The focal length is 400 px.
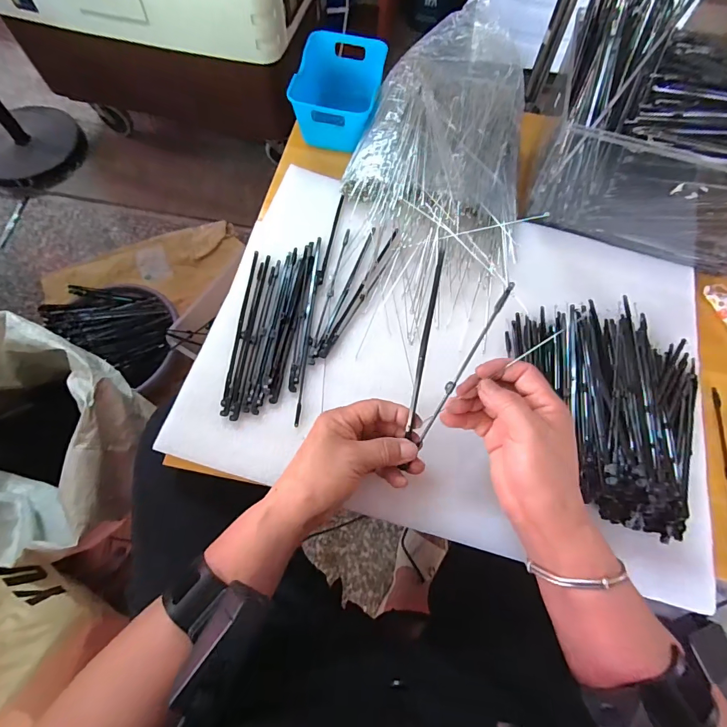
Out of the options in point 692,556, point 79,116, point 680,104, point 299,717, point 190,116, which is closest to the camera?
point 299,717

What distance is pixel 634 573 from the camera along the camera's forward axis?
0.356 meters

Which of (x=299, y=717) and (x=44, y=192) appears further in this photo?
(x=44, y=192)

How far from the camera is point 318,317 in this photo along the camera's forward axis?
422mm

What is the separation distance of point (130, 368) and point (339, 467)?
734 millimetres

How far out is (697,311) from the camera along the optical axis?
46.1cm

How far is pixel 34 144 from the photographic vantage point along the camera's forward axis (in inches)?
44.67

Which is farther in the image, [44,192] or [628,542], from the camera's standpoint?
[44,192]

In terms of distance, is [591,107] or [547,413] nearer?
[547,413]

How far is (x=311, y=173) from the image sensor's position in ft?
1.635

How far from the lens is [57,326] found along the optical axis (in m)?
0.813

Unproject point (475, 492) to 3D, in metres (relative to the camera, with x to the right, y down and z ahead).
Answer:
(0.104, 0.120, 0.368)

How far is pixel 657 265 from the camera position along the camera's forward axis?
483mm

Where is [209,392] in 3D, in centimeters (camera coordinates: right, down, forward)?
(-14.8, 2.8, 38.0)

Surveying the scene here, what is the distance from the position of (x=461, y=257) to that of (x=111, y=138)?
4.237 feet

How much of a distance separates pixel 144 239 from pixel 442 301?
940 millimetres

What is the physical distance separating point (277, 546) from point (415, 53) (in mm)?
571

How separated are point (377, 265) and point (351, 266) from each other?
3.0 centimetres

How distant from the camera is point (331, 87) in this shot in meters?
0.559

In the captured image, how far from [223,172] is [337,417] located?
0.975 m

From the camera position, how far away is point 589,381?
0.381 m

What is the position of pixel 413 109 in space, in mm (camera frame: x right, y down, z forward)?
(60, -304, 474)

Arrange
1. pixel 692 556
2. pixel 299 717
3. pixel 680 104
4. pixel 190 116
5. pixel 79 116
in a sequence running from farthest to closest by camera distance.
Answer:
pixel 79 116 → pixel 190 116 → pixel 680 104 → pixel 692 556 → pixel 299 717
